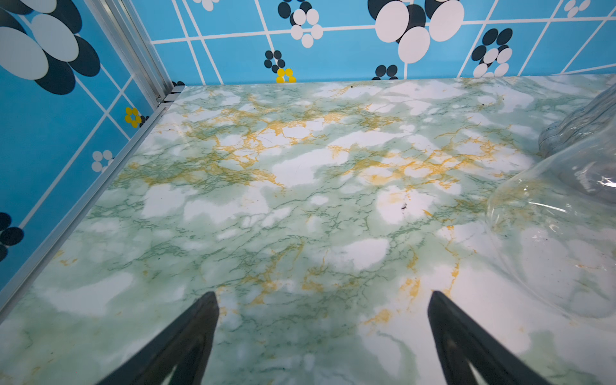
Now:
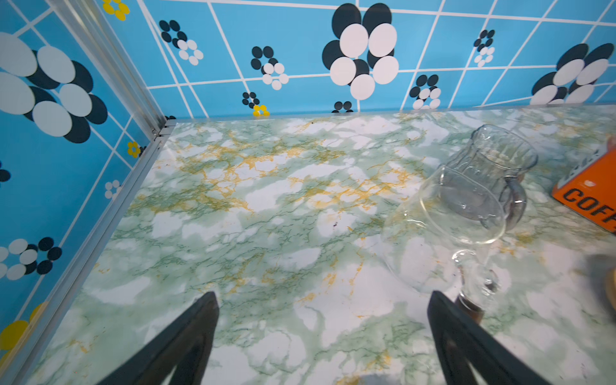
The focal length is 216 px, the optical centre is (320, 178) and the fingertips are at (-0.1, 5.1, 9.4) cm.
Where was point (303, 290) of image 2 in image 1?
[370, 304]
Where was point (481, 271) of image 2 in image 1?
out of view
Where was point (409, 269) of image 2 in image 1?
[538, 275]
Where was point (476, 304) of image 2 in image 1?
out of view
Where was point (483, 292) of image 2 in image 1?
out of view
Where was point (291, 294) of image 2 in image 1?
[352, 311]
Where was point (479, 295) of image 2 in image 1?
out of view
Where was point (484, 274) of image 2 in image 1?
out of view
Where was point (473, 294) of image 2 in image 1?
out of view
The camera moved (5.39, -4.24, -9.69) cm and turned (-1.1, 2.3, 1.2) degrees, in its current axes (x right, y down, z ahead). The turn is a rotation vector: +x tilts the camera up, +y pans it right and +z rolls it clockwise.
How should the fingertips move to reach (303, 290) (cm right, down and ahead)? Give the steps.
Same point in image 1: (370, 304)
Lens distortion: small
Corrected for the turn = (370, 304) rotated by (1.1, -2.3, -1.2) degrees = (363, 296)
Shift in x = 363 − 303 = 60 px
Pixels from centre = 363 − 320 = 43 px
Depth = (focal length × move right − pixels from centre × move ahead) ÷ shift = (216 × 5.39 − 43 × (-9.69)) ÷ 60 = (1164.24 − (-416.67)) ÷ 60 = 1580.91 ÷ 60 = 26.3 cm
Right of the camera ≈ -2.2 cm
Down from the camera ≈ 12.8 cm
From the fingertips = (right, down, depth) − fingertips = (-2.2, 12.8, 26.3) − (-0.1, 5.1, 9.4) = (-2.1, 7.7, 16.9) cm
Between the fingers? no
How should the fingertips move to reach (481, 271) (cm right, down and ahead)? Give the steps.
Same point in image 1: out of view, so can't triangulate
Depth ≈ 17.1 cm
Right of the camera ≈ 12.7 cm
Down from the camera ≈ 7.0 cm
From the fingertips = (right, down, depth) − fingertips = (12.7, 7.0, 17.1) − (-0.1, 5.1, 9.4) = (12.8, 1.9, 7.7) cm
Between the fingers? no
